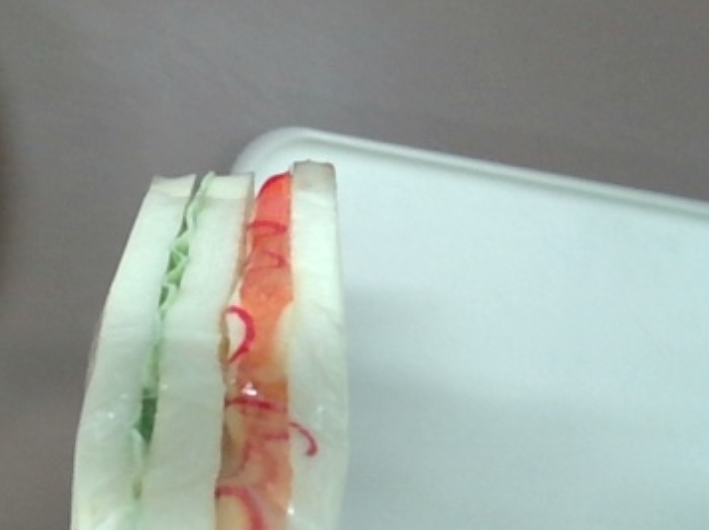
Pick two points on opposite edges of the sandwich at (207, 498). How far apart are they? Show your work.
Real size: about 4.4 cm
Opposite edges: (72, 498), (340, 498)
Size in pixels = 340 - 72 = 268 px
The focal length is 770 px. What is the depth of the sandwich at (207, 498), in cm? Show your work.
Distance = focal length * real size / size in pixels = 770 * 4.4 / 268 = 12.6 cm
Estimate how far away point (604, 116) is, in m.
0.382
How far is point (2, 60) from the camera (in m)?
0.382
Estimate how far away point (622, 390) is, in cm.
40.9
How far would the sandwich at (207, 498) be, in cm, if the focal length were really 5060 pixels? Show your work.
Distance = focal length * real size / size in pixels = 5060 * 4.4 / 268 = 83.1 cm
